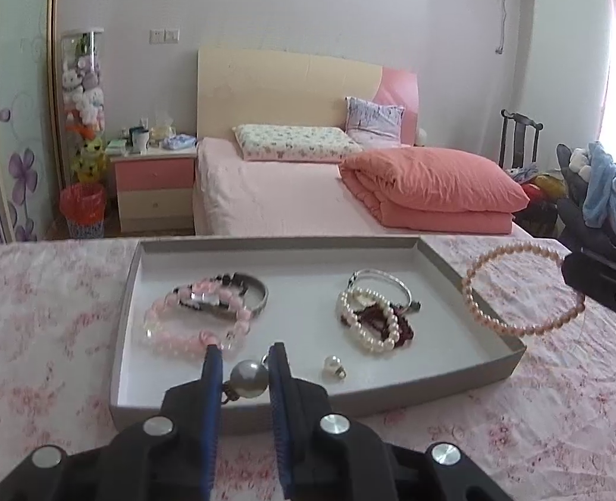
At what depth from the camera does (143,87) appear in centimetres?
186.3

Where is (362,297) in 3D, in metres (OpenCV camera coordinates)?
(0.055, 0.046, 0.358)

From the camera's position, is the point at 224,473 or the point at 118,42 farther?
the point at 118,42

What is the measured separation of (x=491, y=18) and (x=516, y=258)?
114.58 inches

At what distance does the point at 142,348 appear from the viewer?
0.851 ft

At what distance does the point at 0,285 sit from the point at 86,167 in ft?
5.926

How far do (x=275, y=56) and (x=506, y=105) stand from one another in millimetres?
2137

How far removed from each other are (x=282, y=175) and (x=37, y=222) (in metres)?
1.305

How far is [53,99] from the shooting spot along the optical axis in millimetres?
1627

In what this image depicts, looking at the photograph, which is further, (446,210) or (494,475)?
(446,210)

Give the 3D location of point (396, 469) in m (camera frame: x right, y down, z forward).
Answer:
(0.021, 0.047, 0.068)

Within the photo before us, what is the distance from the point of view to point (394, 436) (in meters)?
0.226

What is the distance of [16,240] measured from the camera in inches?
49.97

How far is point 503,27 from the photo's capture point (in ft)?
7.795

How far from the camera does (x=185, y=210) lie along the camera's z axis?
1954 millimetres

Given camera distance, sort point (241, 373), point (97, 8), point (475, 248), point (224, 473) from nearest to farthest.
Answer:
point (241, 373) → point (224, 473) → point (475, 248) → point (97, 8)

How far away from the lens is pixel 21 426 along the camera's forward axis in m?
0.168

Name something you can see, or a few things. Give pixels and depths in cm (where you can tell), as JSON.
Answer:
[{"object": "folded coral quilt", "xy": [432, 188], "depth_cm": 125.9}, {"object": "peach pearl bracelet", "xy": [524, 288]}, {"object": "grey-walled white tray", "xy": [306, 360], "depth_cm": 28.2}, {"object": "silver bangle", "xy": [390, 283]}, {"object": "round pearl earring", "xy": [248, 375], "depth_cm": 11.6}, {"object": "white pearl bracelet", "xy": [372, 325]}]
